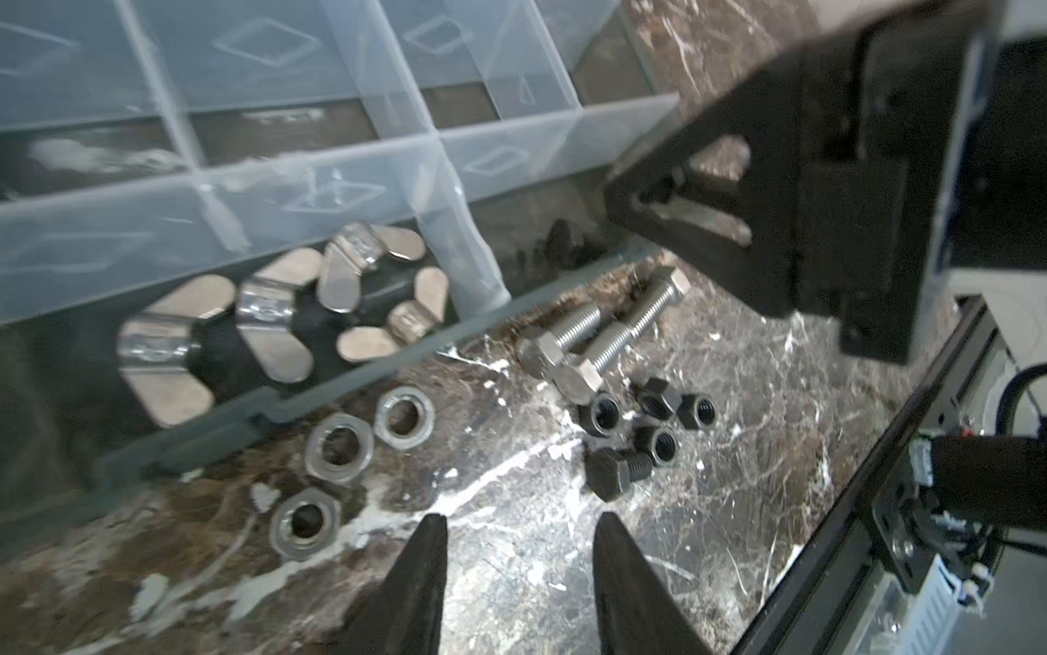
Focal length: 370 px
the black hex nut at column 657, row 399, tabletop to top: 2cm
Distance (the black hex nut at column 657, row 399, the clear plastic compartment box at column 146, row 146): 25cm
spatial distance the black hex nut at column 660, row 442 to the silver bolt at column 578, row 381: 7cm
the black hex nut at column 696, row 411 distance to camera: 22cm
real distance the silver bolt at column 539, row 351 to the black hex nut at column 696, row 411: 11cm
